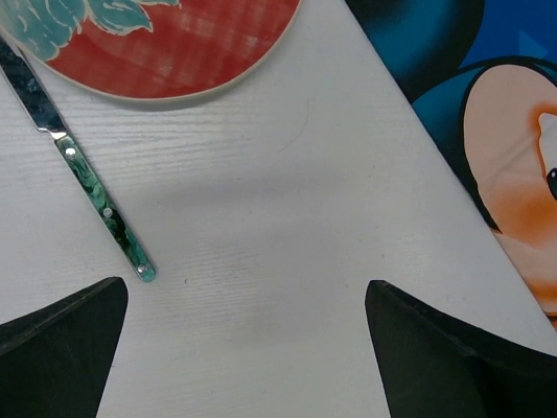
If the gripper needs to reach the knife near (10,61), does it go right or left from the camera's viewpoint? left
Where should a highlight box go to cover the knife near (10,61), right or left? left
